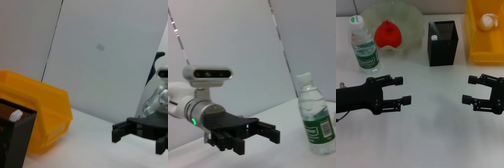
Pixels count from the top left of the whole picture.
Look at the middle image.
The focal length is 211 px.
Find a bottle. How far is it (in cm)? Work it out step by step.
Pixel: (316, 122)
Edge pixels: (303, 73), (326, 154)
Span in pixels = √((326 − 303)² + (154 − 73)²) = 84 px
Real span ≈ 17.8 cm
Depth = focal length × real span / span in pixels = 211 × 17.8 / 84 = 44.7 cm
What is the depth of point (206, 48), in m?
0.835
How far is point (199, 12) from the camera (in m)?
0.812
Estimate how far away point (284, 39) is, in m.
0.929
